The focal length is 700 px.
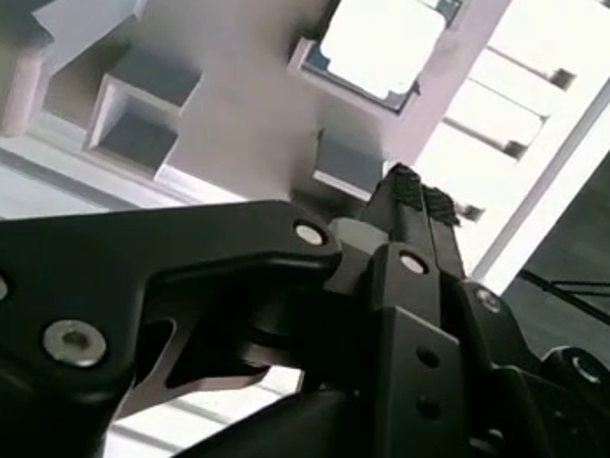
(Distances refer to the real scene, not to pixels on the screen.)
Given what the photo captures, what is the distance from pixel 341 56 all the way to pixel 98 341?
0.242 meters

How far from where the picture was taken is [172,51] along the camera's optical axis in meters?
0.319

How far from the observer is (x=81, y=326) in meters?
0.077

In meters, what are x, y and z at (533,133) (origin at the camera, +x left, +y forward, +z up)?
(-0.111, 0.330, 0.046)

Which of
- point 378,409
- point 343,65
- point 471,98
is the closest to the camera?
point 378,409

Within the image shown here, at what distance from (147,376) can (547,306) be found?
1.395 m

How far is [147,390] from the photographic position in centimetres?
9.8

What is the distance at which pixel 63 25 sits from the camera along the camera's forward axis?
22.1 cm

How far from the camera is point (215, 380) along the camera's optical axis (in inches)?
4.30

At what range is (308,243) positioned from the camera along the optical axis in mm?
112

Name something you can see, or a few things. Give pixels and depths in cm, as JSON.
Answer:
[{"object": "cpu", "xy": [381, 30], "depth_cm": 29.0}]

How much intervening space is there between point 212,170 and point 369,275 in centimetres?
24.3

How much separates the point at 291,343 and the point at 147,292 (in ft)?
0.106

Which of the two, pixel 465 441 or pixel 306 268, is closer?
pixel 465 441

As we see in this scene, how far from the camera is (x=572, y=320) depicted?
139.5cm

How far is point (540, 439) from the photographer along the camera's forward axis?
0.083 metres

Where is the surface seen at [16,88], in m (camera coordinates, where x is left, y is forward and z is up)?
(0.073, 0.184, 0.036)

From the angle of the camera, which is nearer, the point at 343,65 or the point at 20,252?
the point at 20,252
